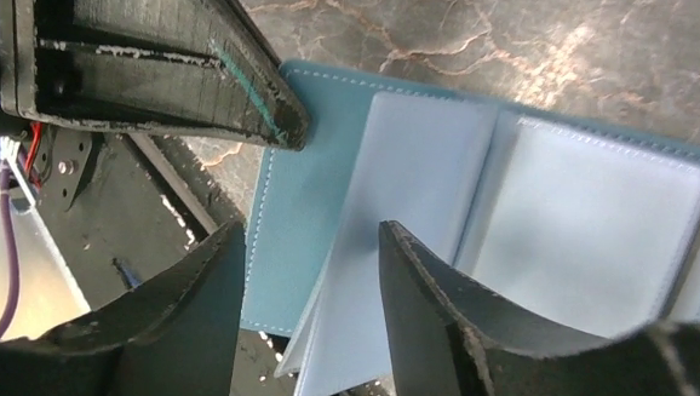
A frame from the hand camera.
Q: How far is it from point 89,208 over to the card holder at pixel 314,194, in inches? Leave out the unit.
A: 9.2
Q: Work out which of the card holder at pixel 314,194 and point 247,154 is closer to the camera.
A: card holder at pixel 314,194
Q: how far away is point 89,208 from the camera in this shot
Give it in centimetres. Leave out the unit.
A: 34.1
